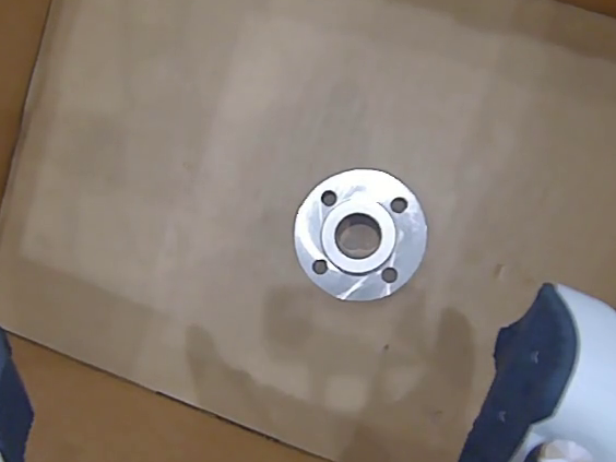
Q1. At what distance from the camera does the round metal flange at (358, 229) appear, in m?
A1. It's roughly 0.232 meters from the lens.

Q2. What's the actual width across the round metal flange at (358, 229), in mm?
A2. Around 57 millimeters across.

